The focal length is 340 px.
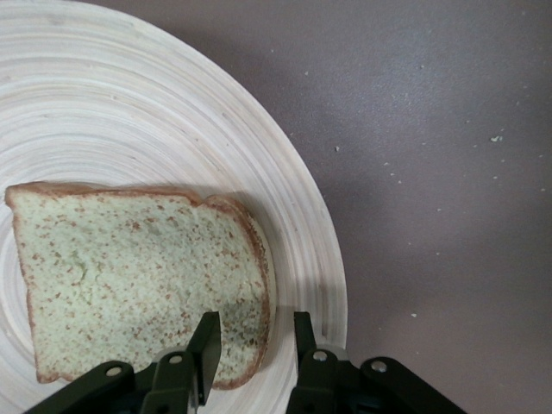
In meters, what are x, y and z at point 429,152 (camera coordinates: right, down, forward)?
(0.082, -0.030, 0.179)

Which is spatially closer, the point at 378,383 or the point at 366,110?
the point at 378,383

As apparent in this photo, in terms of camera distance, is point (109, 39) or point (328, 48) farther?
point (328, 48)

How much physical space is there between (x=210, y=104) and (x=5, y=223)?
0.493 ft

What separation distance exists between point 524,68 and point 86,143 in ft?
0.761

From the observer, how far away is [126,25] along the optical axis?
14.3 centimetres

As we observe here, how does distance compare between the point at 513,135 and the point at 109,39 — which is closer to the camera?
the point at 109,39

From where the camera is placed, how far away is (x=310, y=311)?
15.7 centimetres

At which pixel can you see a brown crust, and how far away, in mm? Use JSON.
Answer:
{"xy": [117, 190], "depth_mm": 170}

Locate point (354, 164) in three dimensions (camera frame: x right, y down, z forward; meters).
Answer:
(0.042, -0.024, 0.184)

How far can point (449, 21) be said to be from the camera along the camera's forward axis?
0.554 ft

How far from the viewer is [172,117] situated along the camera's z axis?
0.159 m

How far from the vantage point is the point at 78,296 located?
0.183 meters

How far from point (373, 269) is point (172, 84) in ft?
0.470

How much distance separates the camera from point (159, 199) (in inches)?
6.44

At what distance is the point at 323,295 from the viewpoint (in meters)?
0.153

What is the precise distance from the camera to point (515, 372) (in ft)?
0.628

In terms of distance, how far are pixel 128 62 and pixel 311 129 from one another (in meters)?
0.096
